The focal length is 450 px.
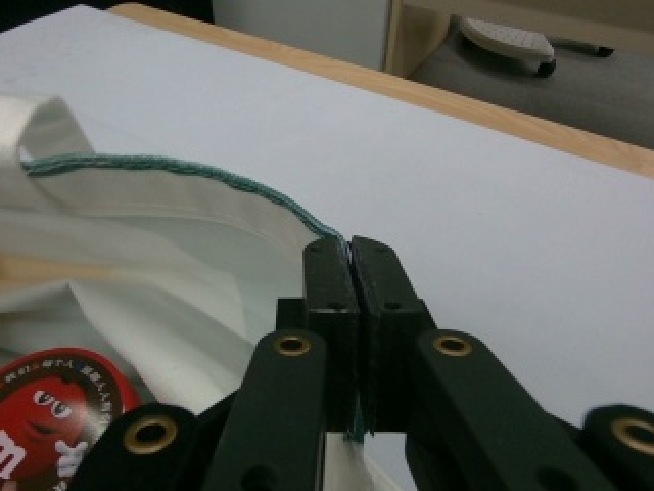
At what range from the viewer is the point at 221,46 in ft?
1.76

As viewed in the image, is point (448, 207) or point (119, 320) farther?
point (448, 207)

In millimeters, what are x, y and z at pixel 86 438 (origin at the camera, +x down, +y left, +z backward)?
(64, 79, -142)

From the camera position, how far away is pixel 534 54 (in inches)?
63.53

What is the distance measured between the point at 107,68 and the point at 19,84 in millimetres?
89

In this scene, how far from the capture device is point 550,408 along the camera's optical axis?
0.768 feet

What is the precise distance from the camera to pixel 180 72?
46.7 centimetres

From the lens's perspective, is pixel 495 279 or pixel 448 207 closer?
pixel 495 279

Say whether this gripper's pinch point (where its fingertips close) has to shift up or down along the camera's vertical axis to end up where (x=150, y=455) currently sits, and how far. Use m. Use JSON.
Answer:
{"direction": "down", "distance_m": 0.018}

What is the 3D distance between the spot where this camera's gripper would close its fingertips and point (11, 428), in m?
0.13

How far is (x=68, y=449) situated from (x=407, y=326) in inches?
5.01

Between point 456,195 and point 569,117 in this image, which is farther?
point 569,117

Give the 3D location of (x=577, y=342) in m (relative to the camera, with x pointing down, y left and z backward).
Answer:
(0.056, -0.143, -0.260)

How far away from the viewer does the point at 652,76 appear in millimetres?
1679

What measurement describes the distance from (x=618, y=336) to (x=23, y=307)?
336 mm

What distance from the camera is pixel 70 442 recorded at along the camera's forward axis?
5.55 inches

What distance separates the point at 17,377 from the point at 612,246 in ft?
1.14

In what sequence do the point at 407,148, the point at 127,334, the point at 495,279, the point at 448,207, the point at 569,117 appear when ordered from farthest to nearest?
the point at 569,117 > the point at 407,148 > the point at 448,207 > the point at 495,279 > the point at 127,334

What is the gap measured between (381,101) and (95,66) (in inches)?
12.46

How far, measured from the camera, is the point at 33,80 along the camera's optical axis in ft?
1.49

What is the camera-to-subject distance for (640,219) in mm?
329

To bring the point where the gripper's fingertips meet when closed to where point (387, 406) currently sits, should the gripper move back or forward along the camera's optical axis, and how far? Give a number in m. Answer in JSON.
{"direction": "back", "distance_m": 0.033}

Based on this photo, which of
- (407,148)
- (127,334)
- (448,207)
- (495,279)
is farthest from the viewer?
(407,148)

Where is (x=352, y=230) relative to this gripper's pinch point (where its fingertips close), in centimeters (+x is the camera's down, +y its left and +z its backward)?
(-1.7, -1.4, -20.3)

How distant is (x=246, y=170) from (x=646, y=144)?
1.50 m

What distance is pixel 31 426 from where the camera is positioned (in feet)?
0.47

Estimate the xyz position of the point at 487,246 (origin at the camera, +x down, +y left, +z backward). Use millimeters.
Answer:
(1, -109, -307)
